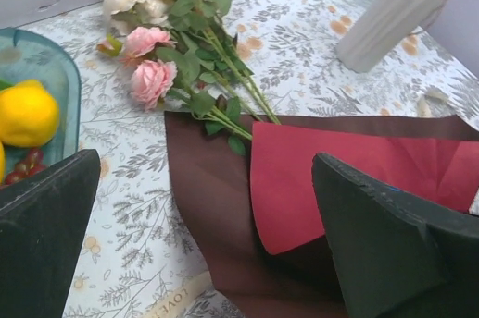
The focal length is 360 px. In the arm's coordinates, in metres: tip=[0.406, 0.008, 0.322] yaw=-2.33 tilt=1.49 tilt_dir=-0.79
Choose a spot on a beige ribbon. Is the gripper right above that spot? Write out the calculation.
Beige ribbon: at (166, 310)
Spot straight below the gripper: (124, 284)
Offset right in the picture ≈ 0.047 m
Offset up in the picture ≈ -0.023 m
Picture right, in the arm's axes = (cos(yaw), sin(yaw)) = (cos(-2.33), sin(-2.33)) = (-0.688, -0.725)
Picture up, in the arm's axes = (-sin(yaw), cos(yaw)) = (0.725, -0.688)
Move = offset right * picture right + offset up * picture up = 0.047 * (-0.688, -0.725) + (-0.023) * (0.725, -0.688) = (-0.049, -0.018) m
Goal = tip + move = (0.406, 0.008) + (-0.049, -0.018) = (0.357, -0.010) m
Distance to move = sqrt((-0.049)^2 + (-0.018)^2) = 0.052 m
Lined up (within 0.02 m)? 0.052 >= 0.02, so no
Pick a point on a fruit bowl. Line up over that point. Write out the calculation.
Fruit bowl: at (18, 55)
Spot straight below the gripper: (124, 284)
Offset right in the picture ≈ -0.161 m
Offset up in the picture ≈ 0.225 m
Picture right, in the arm's axes = (cos(yaw), sin(yaw)) = (cos(-2.33), sin(-2.33)) = (-0.688, -0.725)
Picture up, in the arm's axes = (-sin(yaw), cos(yaw)) = (0.725, -0.688)
Move = offset right * picture right + offset up * picture up = -0.161 * (-0.688, -0.725) + 0.225 * (0.725, -0.688) = (0.274, -0.038) m
Goal = tip + move = (0.406, 0.008) + (0.274, -0.038) = (0.680, -0.030) m
Distance to move = sqrt(0.274^2 + (-0.038)^2) = 0.277 m
Lined up before the move (within 0.02 m)? 0.277 >= 0.02, so no
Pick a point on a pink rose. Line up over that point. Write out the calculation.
Pink rose: at (152, 79)
Spot straight below the gripper: (124, 284)
Offset right in the picture ≈ -0.002 m
Offset up in the picture ≈ 0.233 m
Picture right, in the arm's axes = (cos(yaw), sin(yaw)) = (cos(-2.33), sin(-2.33)) = (-0.688, -0.725)
Picture up, in the arm's axes = (-sin(yaw), cos(yaw)) = (0.725, -0.688)
Move = offset right * picture right + offset up * picture up = -0.002 * (-0.688, -0.725) + 0.233 * (0.725, -0.688) = (0.170, -0.159) m
Goal = tip + move = (0.406, 0.008) + (0.170, -0.159) = (0.576, -0.151) m
Distance to move = sqrt(0.170^2 + (-0.159)^2) = 0.233 m
Lined up before the move (within 0.02 m)? 0.233 >= 0.02, so no
